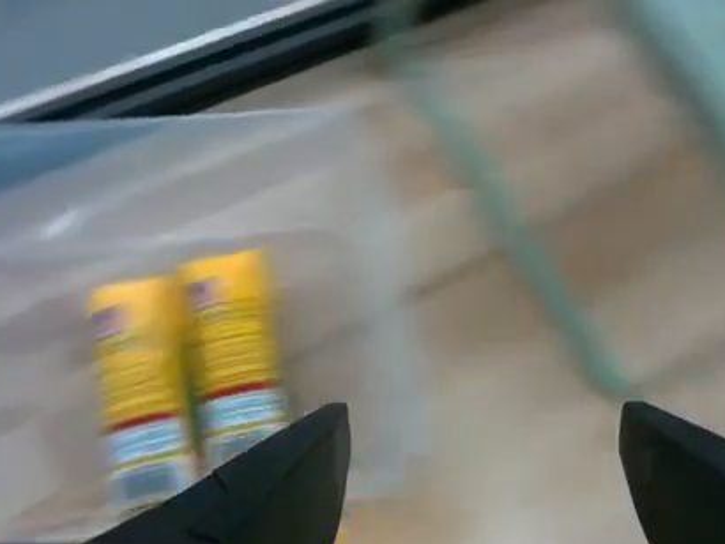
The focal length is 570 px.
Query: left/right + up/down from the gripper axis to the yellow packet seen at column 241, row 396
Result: Left: 8.9 centimeters, down: 5.1 centimeters.
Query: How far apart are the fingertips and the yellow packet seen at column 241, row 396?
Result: ~15.0 centimeters.
